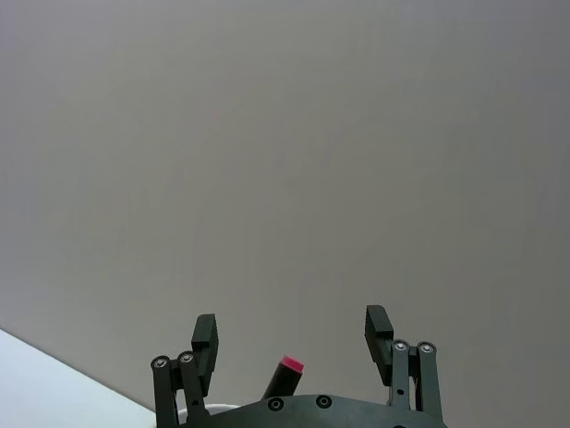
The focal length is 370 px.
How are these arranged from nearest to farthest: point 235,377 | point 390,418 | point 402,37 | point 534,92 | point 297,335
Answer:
point 390,418 → point 534,92 → point 402,37 → point 297,335 → point 235,377

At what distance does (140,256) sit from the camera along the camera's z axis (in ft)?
1.239

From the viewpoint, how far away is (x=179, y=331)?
36.1cm

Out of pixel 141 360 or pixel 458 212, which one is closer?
pixel 458 212

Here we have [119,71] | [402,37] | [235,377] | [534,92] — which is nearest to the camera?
[534,92]

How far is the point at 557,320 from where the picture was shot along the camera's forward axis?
0.227 metres

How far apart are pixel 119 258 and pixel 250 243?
166mm

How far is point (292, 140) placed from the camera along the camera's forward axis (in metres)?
0.298

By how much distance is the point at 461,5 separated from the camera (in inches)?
9.42

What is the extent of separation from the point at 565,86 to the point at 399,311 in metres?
0.179

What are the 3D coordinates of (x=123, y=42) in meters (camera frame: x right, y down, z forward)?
(-0.166, -0.177, 0.369)

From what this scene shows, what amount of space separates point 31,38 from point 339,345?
48.6 centimetres

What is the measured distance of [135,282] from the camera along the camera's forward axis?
38.4 centimetres

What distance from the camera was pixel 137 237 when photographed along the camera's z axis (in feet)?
1.242

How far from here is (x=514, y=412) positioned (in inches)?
9.47

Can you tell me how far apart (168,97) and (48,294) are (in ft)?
0.963

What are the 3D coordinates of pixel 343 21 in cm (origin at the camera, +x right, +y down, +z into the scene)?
(4.4, -14.6, 27.4)

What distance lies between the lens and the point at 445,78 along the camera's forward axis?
9.70 inches

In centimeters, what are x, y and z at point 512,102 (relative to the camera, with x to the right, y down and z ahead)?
(14.5, -7.1, 23.1)

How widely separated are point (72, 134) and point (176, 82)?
0.516ft

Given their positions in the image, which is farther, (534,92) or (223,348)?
(223,348)

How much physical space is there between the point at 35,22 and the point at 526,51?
0.501 meters

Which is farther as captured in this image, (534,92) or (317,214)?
(317,214)
